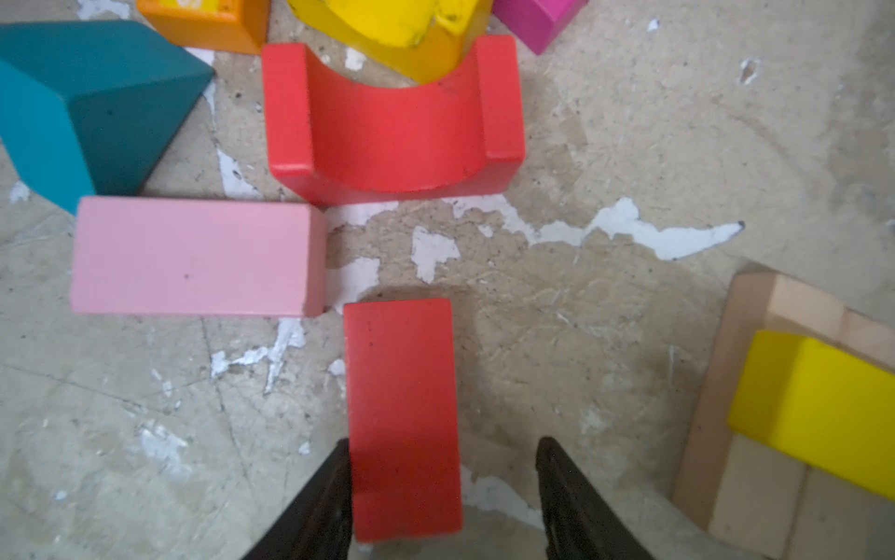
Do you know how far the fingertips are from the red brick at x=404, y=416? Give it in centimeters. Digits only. 2.1
